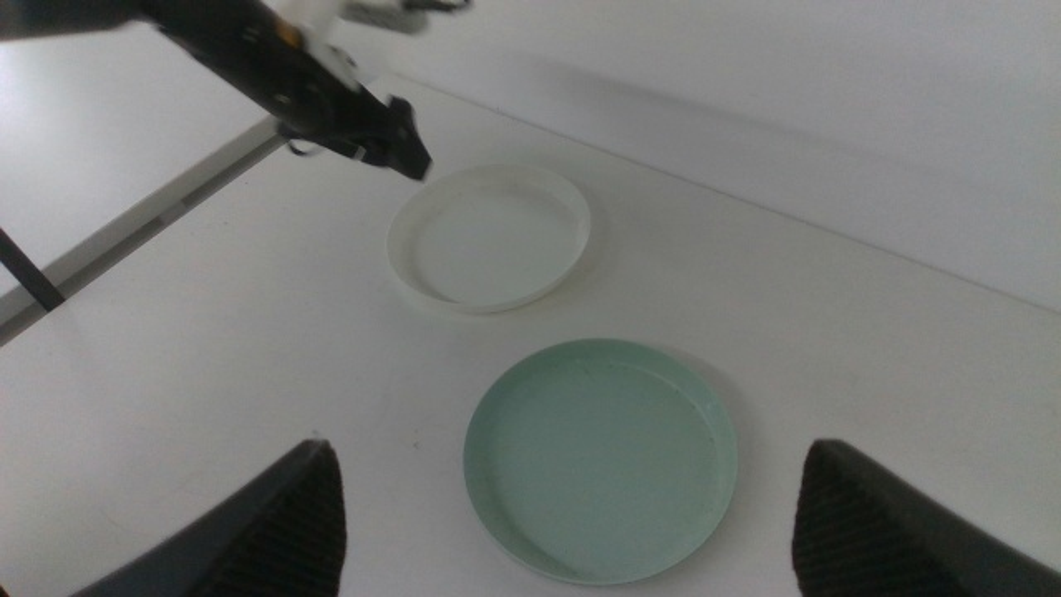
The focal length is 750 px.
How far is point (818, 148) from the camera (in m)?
0.60
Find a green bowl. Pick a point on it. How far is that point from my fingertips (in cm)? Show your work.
Where the fingertips would meet: at (565, 504), depth ~ 11.9 cm
Green bowl: at (600, 456), depth ~ 52.5 cm
Forward = object depth - fingertip depth = 52.5 - 11.9 = 40.6 cm
Right of the fingertips ~ 5.0 cm
Down from the fingertips ~ 7.6 cm
Straight-line distance = sqrt(forward**2 + right**2 + down**2) = sqrt(40.6**2 + 5.0**2 + 7.6**2) = 41.6 cm
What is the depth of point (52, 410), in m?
0.60
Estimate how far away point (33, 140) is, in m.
0.87
